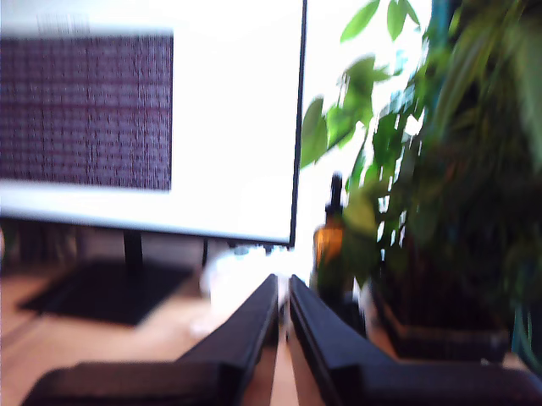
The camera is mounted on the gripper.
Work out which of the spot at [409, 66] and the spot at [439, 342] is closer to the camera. Looking at the spot at [409, 66] and the spot at [439, 342], what sits nearer the lens is the spot at [439, 342].
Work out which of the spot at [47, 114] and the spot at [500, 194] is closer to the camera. Looking at the spot at [47, 114] and the spot at [500, 194], what sits nearer the lens is the spot at [500, 194].
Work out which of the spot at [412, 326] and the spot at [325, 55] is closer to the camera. Looking at the spot at [412, 326] and the spot at [325, 55], what sits nearer the lens is the spot at [412, 326].
